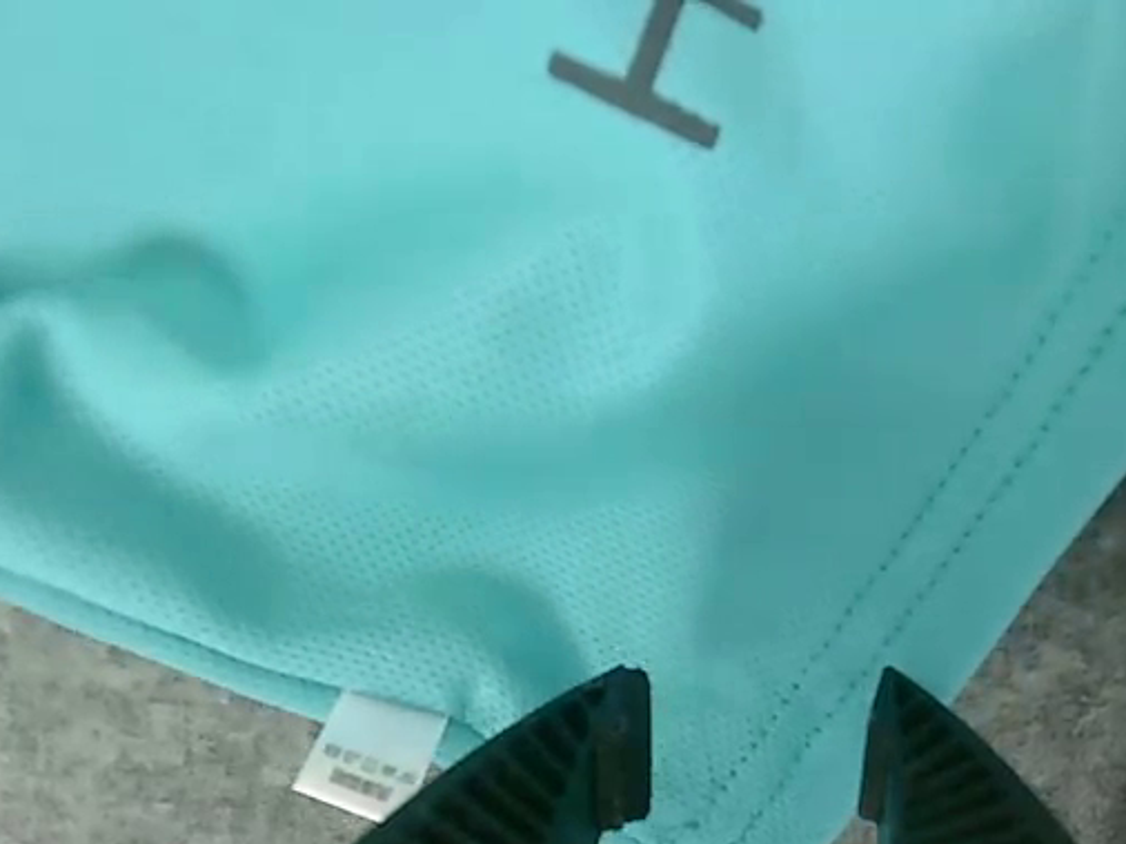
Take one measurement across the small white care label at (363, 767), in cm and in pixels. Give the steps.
Real span ≈ 1.8 cm
Endpoints: (347, 810), (390, 702)
Span in pixels = √((390 - 347)² + (810 - 702)²) = 116 px
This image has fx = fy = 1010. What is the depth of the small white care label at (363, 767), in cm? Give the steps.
Depth = focal length · real span / span in pixels = 1010 · 1.8 / 116 = 15.7 cm
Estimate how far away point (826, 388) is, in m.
0.128
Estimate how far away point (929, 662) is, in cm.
13.4
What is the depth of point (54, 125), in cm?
11.8
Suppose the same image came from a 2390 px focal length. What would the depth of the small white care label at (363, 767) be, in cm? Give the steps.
Depth = focal length · real span / span in pixels = 2390 · 1.8 / 116 = 37.1 cm
